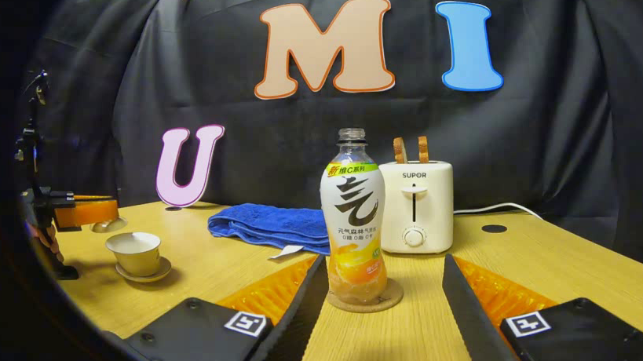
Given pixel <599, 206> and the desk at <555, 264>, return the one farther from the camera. pixel <599, 206>
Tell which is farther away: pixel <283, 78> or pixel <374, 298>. pixel <283, 78>
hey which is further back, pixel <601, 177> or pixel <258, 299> pixel <601, 177>
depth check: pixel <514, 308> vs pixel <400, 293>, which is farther pixel <400, 293>
